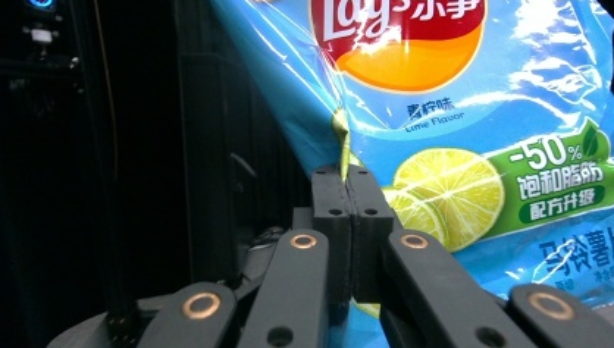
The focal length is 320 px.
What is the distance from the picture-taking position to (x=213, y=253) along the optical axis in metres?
1.40

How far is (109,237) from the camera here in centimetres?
99.2

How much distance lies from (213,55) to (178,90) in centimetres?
24.0

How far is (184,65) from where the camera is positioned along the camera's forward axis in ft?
3.94

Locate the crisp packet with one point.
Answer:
[450,107]

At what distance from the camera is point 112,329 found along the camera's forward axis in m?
1.11

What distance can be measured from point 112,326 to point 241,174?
755 millimetres

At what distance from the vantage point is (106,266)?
102.6 centimetres

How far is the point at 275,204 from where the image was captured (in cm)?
213.2

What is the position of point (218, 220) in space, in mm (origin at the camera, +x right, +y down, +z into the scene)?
(-388, 206, 1390)

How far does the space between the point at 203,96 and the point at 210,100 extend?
3.4cm

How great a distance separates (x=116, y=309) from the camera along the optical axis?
109.1 centimetres

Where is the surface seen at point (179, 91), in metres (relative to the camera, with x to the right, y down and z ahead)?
(-0.458, -0.297, 1.139)

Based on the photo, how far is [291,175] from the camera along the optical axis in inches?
82.88
